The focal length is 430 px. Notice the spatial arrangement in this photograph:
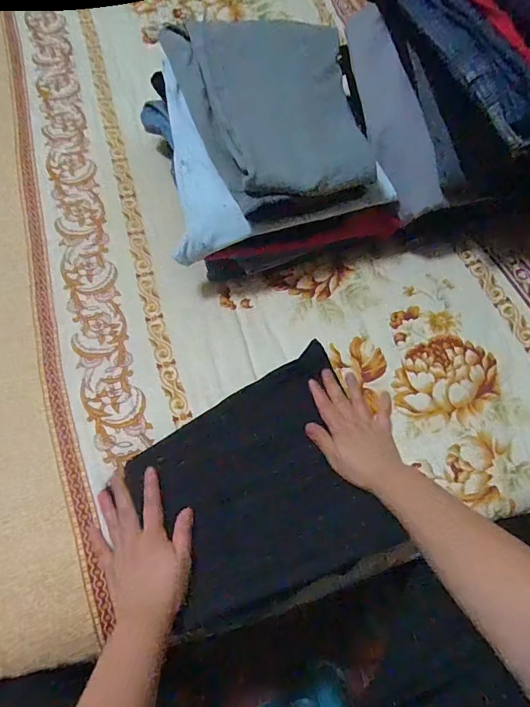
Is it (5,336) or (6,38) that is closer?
(5,336)

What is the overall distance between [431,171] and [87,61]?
2.204ft

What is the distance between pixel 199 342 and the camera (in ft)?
1.947

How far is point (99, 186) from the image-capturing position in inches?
27.16

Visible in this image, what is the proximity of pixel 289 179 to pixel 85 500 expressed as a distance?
443 millimetres

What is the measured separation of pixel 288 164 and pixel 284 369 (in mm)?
255

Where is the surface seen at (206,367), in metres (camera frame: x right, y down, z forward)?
(-0.077, 0.018, 0.576)

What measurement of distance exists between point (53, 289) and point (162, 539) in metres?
0.375

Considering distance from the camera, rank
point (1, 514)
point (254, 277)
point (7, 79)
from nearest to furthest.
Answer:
1. point (1, 514)
2. point (254, 277)
3. point (7, 79)

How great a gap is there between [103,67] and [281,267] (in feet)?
1.751

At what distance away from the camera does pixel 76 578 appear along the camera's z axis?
46.8 centimetres

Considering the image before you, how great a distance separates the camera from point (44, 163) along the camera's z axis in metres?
0.699

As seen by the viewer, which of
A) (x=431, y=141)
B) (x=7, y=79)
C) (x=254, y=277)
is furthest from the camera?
(x=7, y=79)

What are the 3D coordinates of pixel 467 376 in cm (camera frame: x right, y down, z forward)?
(26.3, 3.0, 56.7)

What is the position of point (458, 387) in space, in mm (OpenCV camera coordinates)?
(250, 44, 562)

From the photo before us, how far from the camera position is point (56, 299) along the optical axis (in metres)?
0.608

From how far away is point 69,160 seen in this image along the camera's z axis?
27.75 inches

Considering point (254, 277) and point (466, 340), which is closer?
point (466, 340)

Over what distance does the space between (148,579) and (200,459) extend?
13.6 centimetres

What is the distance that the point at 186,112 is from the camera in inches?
23.06

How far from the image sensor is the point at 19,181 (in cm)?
68.5

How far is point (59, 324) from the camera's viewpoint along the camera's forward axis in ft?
1.942
